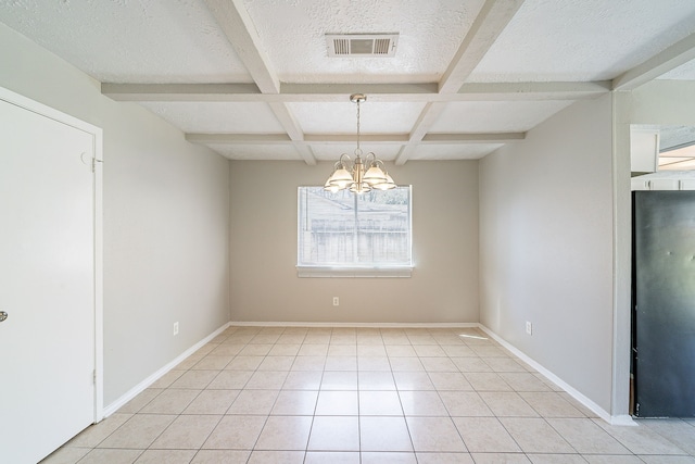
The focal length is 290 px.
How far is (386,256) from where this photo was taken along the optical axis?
4.34 meters

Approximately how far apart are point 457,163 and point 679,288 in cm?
272

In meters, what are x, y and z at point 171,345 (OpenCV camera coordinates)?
(-1.77, 1.14, 2.96)

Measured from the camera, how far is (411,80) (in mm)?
2104

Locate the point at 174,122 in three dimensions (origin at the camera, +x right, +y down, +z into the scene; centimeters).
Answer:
(-171, -108, 290)

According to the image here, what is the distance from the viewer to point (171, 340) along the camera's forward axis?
2955 mm

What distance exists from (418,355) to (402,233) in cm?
174

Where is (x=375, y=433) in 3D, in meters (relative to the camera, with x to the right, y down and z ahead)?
(0.19, 1.37, 2.01)

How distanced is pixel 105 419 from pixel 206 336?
1.52m

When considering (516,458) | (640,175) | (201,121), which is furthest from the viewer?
(201,121)

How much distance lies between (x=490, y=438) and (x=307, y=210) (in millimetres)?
3327

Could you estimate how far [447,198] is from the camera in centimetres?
431

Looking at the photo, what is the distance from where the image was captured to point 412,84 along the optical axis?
2141 millimetres

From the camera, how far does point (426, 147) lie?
3676mm

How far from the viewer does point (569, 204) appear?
8.23 ft

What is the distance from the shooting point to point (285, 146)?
362 cm

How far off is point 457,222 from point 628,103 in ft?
7.72

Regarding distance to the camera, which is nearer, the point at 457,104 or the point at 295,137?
the point at 457,104

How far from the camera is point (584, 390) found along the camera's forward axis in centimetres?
235

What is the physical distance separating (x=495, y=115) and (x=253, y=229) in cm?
335

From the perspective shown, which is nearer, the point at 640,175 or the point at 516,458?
the point at 516,458

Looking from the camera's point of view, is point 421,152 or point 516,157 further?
point 421,152

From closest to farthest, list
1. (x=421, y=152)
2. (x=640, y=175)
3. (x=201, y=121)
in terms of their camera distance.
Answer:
(x=640, y=175), (x=201, y=121), (x=421, y=152)
